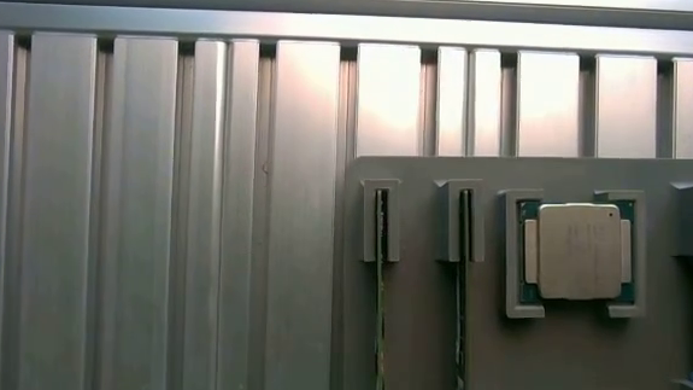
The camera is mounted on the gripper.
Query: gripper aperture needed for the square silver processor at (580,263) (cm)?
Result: 4.4 centimetres or so.
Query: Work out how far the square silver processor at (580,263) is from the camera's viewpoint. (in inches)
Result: Looks like 8.3 inches.
